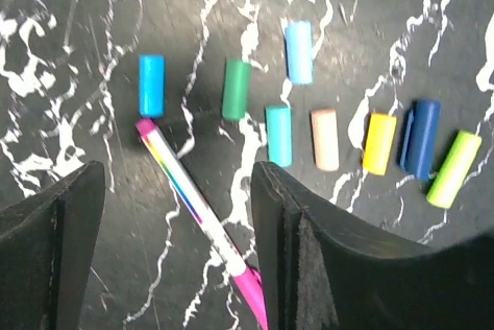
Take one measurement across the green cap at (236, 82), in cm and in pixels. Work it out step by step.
True span ≈ 3.1 cm
Opposite edges: (232, 121), (239, 59)
Apparent span = √((239 − 232)² + (121 − 59)²) = 62 px
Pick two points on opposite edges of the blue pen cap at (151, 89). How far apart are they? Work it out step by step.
True span ≈ 3.2 cm
Opposite edges: (151, 54), (151, 117)
Apparent span = 117 − 54 = 63 px
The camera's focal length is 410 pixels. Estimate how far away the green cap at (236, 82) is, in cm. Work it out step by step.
Distance from the camera = focal length × true span / apparent span = 410 × 3.1 / 62 = 20.5 cm
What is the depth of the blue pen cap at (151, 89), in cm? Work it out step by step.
Distance from the camera = focal length × true span / apparent span = 410 × 3.2 / 63 = 20.8 cm
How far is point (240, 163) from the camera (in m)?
0.226
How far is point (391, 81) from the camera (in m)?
0.217
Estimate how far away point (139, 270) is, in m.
0.238
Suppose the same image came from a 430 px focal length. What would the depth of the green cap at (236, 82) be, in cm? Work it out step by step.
Distance from the camera = focal length × true span / apparent span = 430 × 3.1 / 62 = 21.5 cm
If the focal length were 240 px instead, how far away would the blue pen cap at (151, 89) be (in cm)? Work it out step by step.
Distance from the camera = focal length × true span / apparent span = 240 × 3.2 / 63 = 12.2 cm
